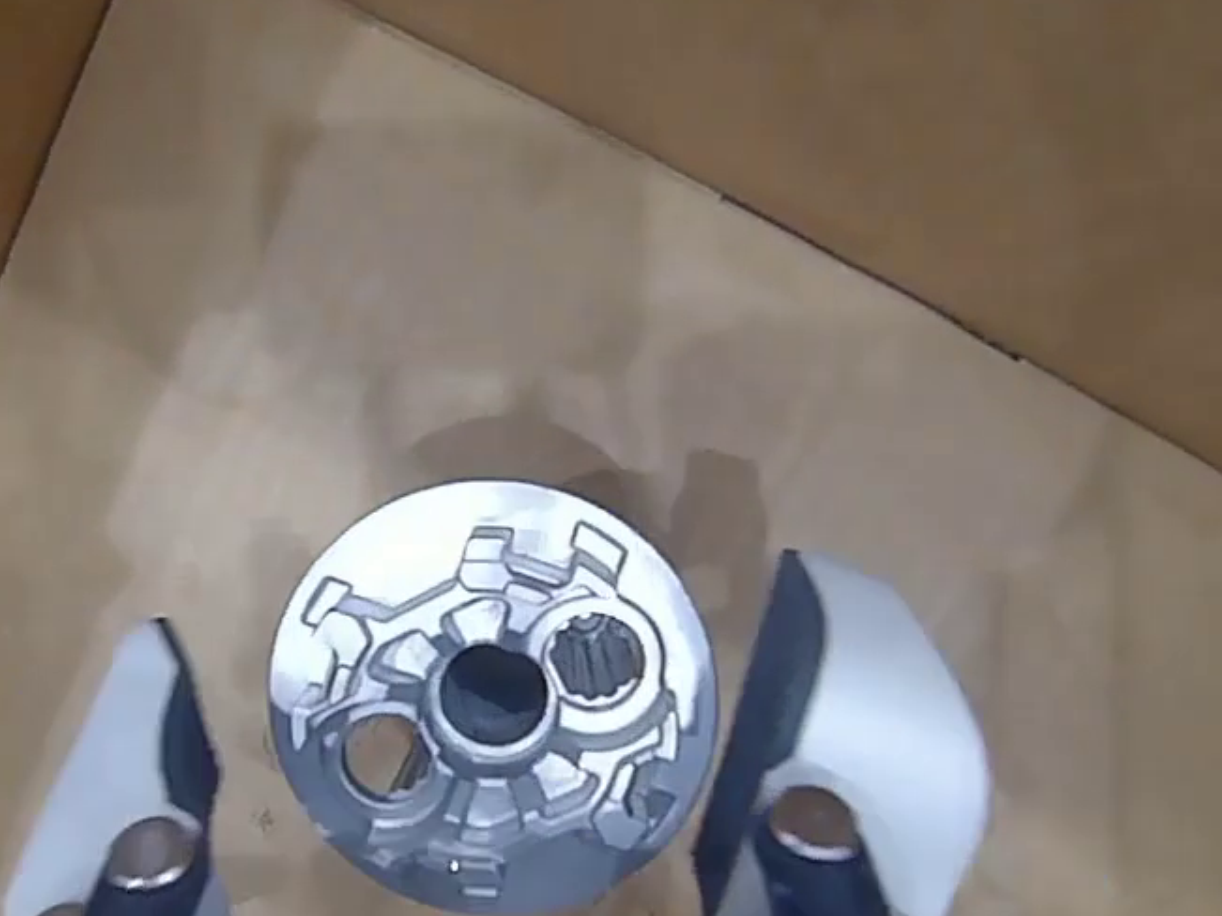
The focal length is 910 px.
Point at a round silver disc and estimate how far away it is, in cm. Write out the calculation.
Pixel: (488, 787)
Endpoints: (494, 481), (494, 915)
Size in pixels = 915 - 481 = 434 px
True size ≈ 5.7 cm
Distance from the camera = focal length * true size / size in pixels = 910 * 5.7 / 434 = 12.0 cm
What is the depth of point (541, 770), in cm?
11.9
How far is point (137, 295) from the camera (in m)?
0.166
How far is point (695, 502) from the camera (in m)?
0.160
